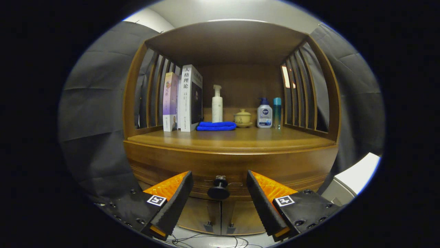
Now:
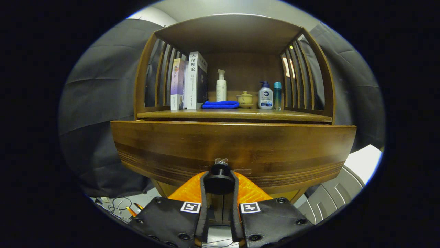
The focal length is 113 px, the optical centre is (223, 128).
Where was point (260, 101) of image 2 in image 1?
[259, 120]
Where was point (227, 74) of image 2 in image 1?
[223, 89]
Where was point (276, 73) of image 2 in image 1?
[275, 86]
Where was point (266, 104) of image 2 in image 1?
[265, 123]
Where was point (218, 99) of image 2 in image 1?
[213, 119]
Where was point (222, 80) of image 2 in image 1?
[218, 97]
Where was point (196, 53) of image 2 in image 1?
[189, 67]
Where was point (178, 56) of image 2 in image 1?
[171, 69]
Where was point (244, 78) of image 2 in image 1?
[241, 93]
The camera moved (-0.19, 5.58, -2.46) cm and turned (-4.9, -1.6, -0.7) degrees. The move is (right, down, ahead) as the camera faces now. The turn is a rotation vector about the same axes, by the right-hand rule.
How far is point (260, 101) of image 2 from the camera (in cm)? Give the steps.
Match in image 1: (259, 120)
Lens distortion: too large to triangulate
Depth ~ 44.7 cm
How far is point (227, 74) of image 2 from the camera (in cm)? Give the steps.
Match in image 1: (223, 89)
Lens distortion: too large to triangulate
Depth ~ 52.3 cm
